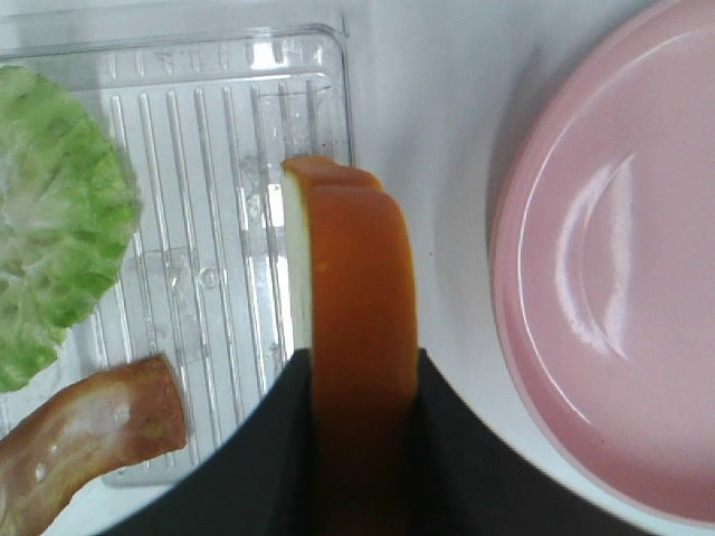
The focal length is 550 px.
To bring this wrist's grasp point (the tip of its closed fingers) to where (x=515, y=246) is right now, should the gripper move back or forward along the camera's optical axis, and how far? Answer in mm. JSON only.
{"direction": "forward", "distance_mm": 91}

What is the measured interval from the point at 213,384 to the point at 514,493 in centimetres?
19.3

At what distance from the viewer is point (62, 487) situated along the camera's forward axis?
0.217 metres

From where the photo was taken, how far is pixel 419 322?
23.6cm

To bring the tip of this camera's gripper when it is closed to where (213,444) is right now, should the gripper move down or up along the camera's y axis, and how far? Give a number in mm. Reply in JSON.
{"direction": "down", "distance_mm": 57}

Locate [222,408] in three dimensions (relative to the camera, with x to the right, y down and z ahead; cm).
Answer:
(-5.8, 7.2, 24.2)

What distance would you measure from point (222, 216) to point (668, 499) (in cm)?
21.5

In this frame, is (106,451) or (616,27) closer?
(616,27)

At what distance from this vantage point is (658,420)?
23.7 centimetres

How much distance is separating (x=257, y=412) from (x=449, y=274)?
153 millimetres

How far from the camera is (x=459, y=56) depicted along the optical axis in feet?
0.713

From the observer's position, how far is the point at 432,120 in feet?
0.727

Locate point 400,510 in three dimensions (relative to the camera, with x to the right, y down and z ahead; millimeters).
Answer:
(7, 44, 92)

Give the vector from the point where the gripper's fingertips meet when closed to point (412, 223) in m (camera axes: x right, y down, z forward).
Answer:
(0.024, -0.040, 0.108)

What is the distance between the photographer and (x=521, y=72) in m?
0.218

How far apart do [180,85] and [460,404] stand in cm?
17.8

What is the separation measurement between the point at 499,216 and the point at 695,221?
84 millimetres

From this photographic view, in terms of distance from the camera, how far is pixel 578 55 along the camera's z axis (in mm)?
217

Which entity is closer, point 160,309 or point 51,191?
point 51,191

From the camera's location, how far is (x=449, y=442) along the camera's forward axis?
0.265 feet

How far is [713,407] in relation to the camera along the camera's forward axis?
0.774 feet

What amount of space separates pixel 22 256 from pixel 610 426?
0.241 metres

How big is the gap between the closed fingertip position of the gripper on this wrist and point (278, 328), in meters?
0.120

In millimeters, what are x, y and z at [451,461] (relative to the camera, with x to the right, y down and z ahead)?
(13, 30, 76)
